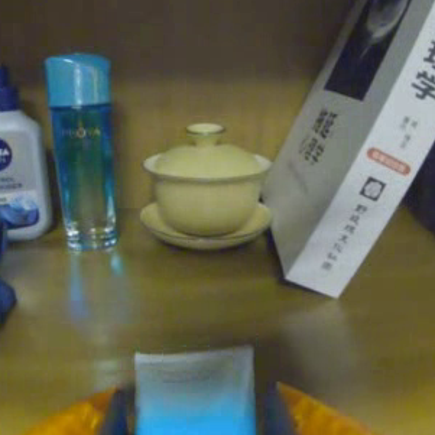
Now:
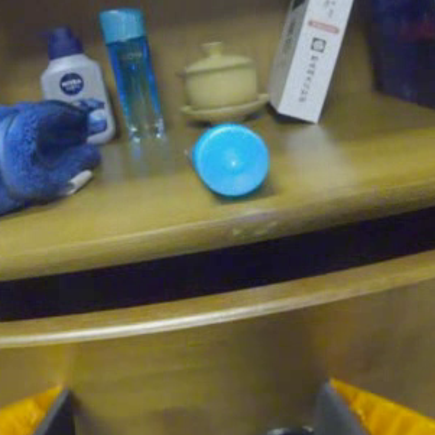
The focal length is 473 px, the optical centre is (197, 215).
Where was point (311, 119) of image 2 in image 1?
[331, 293]
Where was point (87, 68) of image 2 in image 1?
[20, 133]
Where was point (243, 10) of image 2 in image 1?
[254, 71]
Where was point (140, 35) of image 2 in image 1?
[102, 99]
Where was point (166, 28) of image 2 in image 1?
[144, 81]
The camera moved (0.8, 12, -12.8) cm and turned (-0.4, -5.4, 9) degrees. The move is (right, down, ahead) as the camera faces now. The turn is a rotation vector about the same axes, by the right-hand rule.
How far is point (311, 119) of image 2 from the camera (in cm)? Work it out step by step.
Match in image 1: (331, 293)
Lens distortion: too large to triangulate
Estimated depth ~ 36.0 cm
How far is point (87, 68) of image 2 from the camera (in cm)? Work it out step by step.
Match in image 1: (20, 133)
Lens distortion: too large to triangulate
Estimated depth ~ 43.7 cm
